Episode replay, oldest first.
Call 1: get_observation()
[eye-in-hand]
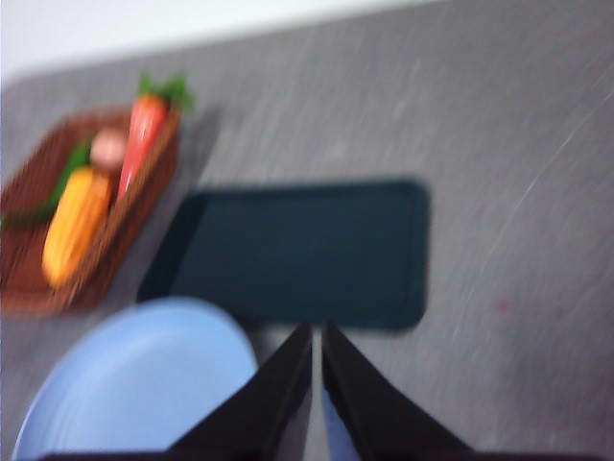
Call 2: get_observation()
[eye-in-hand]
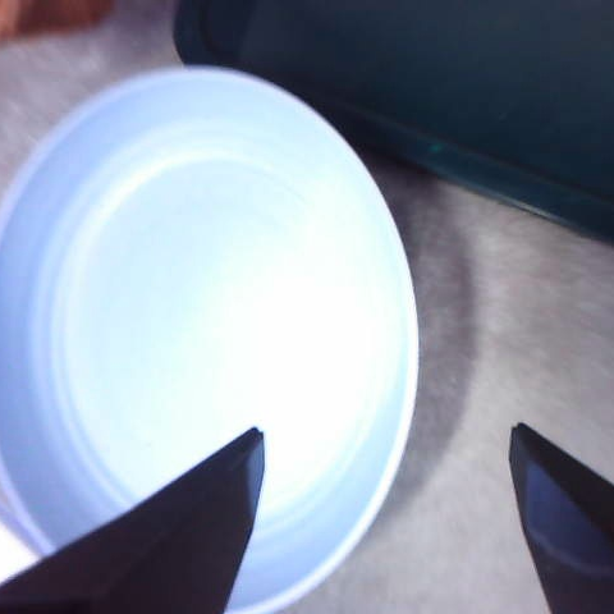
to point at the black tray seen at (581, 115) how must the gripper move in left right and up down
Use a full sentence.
The alignment correction needed for the black tray seen at (581, 115) in the tool frame is 60 mm right and 62 mm up.
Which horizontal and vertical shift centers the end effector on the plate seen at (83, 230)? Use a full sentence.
The lateral and vertical move bringing the gripper in line with the plate seen at (83, 230) is 131 mm left and 12 mm up.
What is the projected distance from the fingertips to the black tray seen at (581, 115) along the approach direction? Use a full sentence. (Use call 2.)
Ignoring sideways offset, the black tray seen at (581, 115) is ahead of the fingertips along the approach axis by 84 mm.
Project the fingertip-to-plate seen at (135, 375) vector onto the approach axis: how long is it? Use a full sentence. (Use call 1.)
Only counting the approach direction, the plate seen at (135, 375) is forward of the fingertip plane by 195 mm.
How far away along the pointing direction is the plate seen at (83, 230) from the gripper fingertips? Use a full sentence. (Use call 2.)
The plate seen at (83, 230) lies ahead of the gripper tips, along the gripper axis, by 141 mm.
